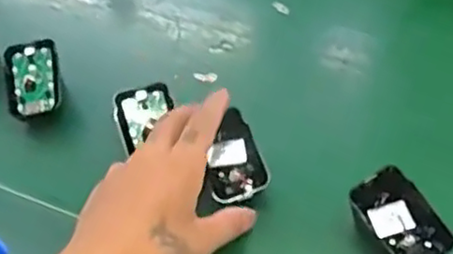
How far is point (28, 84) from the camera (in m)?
0.532
